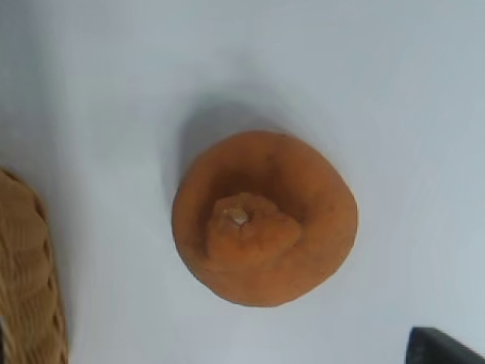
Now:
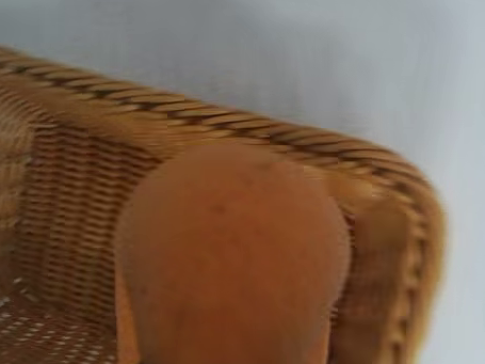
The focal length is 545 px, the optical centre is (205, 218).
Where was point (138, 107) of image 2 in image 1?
out of view
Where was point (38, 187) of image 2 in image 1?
out of view
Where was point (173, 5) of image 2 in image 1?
out of view
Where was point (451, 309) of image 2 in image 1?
[132, 236]
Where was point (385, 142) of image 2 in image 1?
[16, 108]
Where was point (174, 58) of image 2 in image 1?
out of view
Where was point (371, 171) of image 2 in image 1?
out of view
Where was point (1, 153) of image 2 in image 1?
out of view
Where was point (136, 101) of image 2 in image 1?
out of view
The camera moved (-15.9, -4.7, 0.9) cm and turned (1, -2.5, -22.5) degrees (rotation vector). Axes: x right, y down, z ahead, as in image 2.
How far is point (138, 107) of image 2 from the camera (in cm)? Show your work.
Match in image 1: out of view, so can't triangulate
Depth by eye ~ 25.1 cm
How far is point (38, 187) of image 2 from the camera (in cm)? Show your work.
Match in image 1: out of view, so can't triangulate
Depth by eye ~ 36.0 cm
